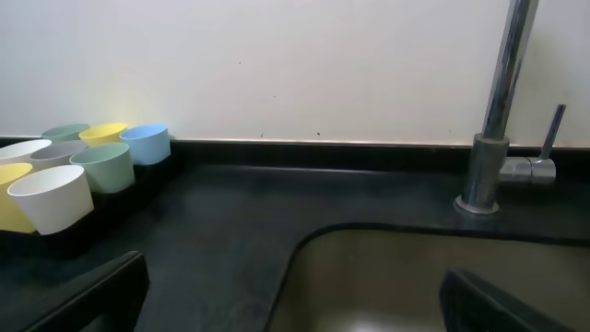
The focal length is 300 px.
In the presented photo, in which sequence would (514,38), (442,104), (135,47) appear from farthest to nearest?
(135,47) > (442,104) > (514,38)

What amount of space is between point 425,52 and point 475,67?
7.3 cm

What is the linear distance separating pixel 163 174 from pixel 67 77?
0.288 metres

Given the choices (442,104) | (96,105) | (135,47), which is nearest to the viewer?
(442,104)

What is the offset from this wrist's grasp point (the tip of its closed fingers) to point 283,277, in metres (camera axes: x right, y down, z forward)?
(-0.010, 0.073, 0.204)

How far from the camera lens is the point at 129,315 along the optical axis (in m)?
0.087

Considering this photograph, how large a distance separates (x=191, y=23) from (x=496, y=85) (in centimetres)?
43.5

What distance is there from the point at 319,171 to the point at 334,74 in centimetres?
15.6

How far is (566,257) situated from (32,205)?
1.871 ft

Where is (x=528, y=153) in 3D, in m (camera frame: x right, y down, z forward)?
(0.346, -0.023, 0.440)

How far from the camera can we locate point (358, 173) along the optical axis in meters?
0.485

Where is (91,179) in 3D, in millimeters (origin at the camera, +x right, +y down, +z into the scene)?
(-269, 14, 401)

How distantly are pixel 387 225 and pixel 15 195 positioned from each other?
0.418 m

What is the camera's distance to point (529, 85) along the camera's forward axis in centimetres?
42.2

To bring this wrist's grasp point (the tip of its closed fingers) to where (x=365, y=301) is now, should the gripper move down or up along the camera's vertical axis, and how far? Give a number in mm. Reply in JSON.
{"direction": "down", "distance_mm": 90}

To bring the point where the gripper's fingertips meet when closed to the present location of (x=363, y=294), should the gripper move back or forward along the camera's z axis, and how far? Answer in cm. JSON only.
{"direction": "forward", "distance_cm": 19.2}

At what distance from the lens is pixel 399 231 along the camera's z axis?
14.28 inches

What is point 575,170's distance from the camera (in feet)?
1.410

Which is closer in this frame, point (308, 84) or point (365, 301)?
point (365, 301)

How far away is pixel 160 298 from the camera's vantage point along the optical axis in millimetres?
292

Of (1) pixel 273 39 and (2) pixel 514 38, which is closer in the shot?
(2) pixel 514 38

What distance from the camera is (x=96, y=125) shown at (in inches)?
23.42

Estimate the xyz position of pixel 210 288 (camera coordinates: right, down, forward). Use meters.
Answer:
(-0.082, 0.118, 0.299)

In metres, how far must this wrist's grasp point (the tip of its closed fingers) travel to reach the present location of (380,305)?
0.217

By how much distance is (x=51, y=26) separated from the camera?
0.525 metres

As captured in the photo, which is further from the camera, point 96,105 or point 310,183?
point 96,105

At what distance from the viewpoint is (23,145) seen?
48.0 centimetres
